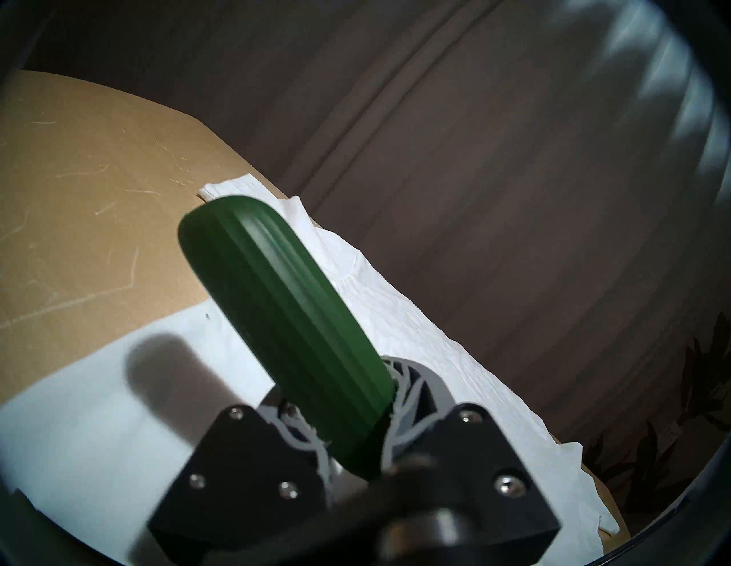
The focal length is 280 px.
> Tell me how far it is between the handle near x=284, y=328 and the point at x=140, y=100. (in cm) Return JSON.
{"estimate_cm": 44}
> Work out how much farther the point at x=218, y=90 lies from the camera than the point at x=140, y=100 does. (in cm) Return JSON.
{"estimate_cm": 62}
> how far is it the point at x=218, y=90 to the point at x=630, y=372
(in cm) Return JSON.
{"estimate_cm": 201}
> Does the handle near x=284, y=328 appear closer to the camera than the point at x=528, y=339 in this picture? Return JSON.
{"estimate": true}
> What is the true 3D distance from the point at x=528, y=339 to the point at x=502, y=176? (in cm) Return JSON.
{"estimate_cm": 61}
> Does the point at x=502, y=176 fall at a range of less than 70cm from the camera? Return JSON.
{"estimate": false}
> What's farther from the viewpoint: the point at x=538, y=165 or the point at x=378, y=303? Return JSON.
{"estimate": "point at x=538, y=165"}
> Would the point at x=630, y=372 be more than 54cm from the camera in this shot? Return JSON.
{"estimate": true}
